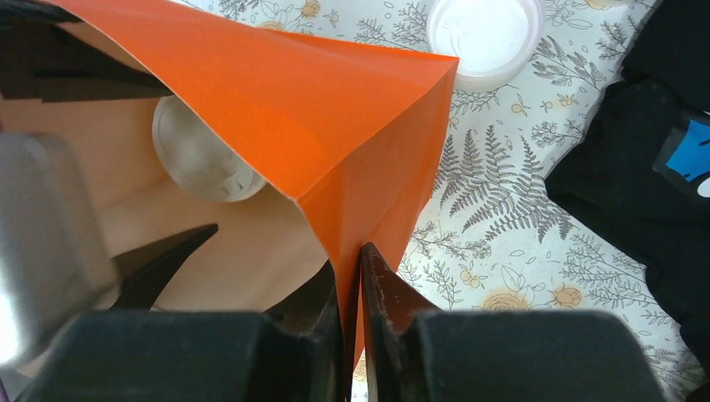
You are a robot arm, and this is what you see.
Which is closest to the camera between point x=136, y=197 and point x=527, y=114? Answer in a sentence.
Point x=136, y=197 sits closer.
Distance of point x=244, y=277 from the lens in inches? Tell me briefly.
Roughly 10.1 inches.
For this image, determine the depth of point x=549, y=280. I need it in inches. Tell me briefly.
Maybe 12.5 inches.
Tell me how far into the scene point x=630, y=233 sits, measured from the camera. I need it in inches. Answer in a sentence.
I'd estimate 11.2 inches.
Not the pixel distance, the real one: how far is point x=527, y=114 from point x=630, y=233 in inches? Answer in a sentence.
My estimate is 5.1 inches.
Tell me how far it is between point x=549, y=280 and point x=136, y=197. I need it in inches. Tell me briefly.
13.5 inches
